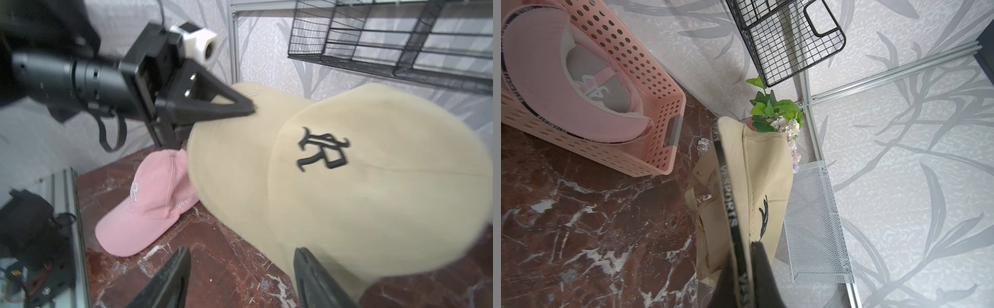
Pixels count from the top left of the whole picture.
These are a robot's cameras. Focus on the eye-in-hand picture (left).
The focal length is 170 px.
**Question:** Looking at the gripper, is the pink cap @ (149, 208) off to its left or its right?
**Answer:** left

**Question:** Looking at this photo, what's the depth of the pink cap @ (149, 208)? In cm, please.
**Answer:** 38.2 centimeters

